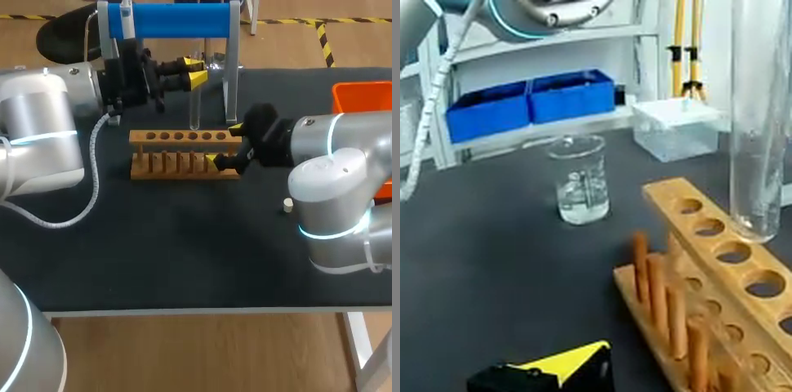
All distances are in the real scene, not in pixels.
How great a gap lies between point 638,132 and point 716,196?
225mm

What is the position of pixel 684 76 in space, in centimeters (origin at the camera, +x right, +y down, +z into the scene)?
(51.3, -75.3, 217.1)

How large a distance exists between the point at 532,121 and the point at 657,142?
1.34 m

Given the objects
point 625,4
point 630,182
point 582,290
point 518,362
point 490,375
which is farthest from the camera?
point 625,4

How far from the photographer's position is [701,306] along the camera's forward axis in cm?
24.7

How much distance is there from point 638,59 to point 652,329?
2161 millimetres

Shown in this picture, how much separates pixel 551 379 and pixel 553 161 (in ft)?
1.06

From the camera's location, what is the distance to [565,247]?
37.8 cm

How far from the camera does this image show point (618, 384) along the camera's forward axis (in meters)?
0.22

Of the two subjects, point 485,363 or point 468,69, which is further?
point 468,69

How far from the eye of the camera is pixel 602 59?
225.0 cm

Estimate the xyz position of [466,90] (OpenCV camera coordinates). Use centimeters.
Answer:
(-87.0, -64.0, 215.6)

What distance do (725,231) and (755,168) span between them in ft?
0.27

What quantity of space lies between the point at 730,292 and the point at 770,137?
0.08 m

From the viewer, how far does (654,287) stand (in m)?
0.22

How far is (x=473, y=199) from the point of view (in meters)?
0.53

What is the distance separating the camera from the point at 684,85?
1.91 m

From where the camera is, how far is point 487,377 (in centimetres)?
7.9

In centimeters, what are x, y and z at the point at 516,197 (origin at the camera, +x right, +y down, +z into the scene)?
(-11.4, 0.1, 50.6)

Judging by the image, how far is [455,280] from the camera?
35.7 centimetres

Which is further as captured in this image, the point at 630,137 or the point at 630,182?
the point at 630,137

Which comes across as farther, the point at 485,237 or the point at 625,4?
the point at 625,4

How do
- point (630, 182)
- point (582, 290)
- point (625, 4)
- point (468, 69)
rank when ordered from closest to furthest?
point (582, 290), point (630, 182), point (625, 4), point (468, 69)
